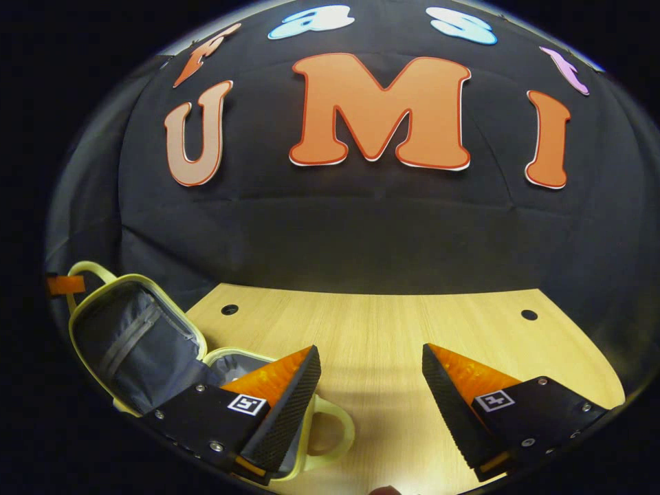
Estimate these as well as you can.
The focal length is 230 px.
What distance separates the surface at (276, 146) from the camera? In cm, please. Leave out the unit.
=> 39.9
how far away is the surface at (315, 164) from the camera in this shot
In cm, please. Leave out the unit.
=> 40.5
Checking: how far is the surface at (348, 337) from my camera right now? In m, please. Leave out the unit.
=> 0.434
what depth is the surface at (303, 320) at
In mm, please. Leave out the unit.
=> 503
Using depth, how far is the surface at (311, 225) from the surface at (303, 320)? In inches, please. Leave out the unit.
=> 9.9
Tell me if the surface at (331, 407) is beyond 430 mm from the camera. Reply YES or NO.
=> NO
